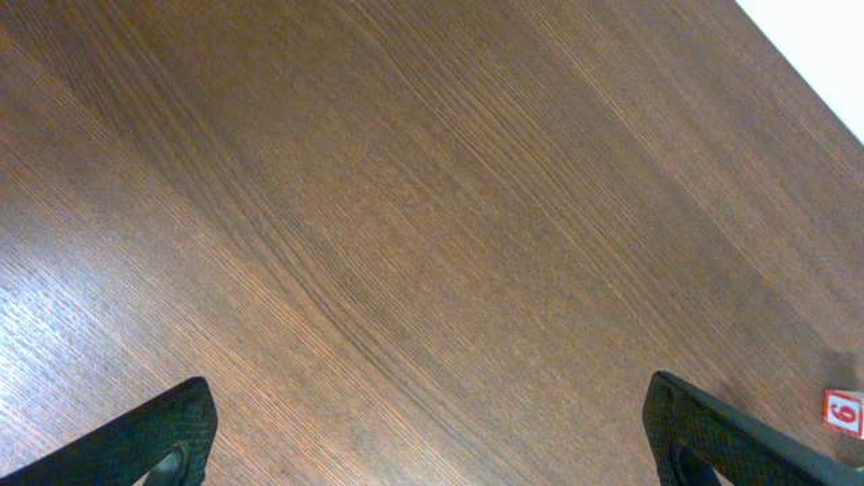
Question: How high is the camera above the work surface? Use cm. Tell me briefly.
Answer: The lens's height over the work surface is 32.1 cm.

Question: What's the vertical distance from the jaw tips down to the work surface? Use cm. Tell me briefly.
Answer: To bring its tips level with the work surface, the hand must descend 22.6 cm.

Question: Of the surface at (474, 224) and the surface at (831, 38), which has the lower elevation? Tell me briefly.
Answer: Of the surface at (474, 224) and the surface at (831, 38), the surface at (474, 224) is lower.

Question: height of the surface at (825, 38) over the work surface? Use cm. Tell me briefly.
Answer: Relative to the work surface, the height of the surface at (825, 38) is 3.3 cm.

